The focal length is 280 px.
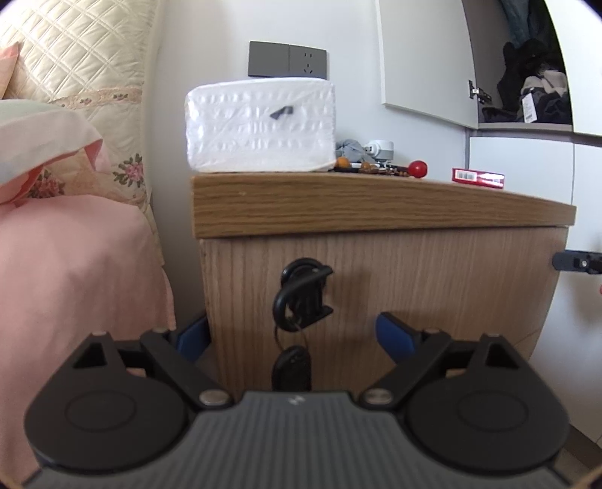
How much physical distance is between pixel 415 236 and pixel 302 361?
0.296 ft

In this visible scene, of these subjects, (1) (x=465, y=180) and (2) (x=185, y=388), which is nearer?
(2) (x=185, y=388)

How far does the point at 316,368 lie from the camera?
5.99 inches

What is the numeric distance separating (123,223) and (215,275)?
21.5 centimetres

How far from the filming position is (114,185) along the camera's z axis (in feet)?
1.139

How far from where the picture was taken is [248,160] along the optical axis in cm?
14.9

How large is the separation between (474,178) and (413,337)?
1.166 feet

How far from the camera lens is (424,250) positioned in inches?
5.94

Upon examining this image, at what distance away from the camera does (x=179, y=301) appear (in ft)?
1.812

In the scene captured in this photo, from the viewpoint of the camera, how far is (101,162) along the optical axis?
23.0 centimetres

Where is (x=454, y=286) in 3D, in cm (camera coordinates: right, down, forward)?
(10.7, 2.5, 16.8)

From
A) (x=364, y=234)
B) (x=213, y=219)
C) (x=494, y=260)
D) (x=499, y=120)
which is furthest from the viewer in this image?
(x=499, y=120)

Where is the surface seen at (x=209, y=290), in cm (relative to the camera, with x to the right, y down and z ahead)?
(-4.0, 1.8, 11.8)

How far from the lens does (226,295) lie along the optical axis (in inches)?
4.78

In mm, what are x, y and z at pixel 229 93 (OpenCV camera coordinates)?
(-40, -91, 139)

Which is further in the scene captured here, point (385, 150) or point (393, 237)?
point (385, 150)

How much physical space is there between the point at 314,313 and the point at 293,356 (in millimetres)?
21

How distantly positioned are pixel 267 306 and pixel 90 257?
14.6 cm

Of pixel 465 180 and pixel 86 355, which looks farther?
pixel 465 180

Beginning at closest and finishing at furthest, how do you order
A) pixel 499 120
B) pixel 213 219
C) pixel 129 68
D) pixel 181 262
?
pixel 213 219, pixel 129 68, pixel 181 262, pixel 499 120

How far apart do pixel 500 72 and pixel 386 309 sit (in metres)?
1.024

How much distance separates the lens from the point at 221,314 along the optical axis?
0.124m

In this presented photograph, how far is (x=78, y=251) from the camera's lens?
0.154 m
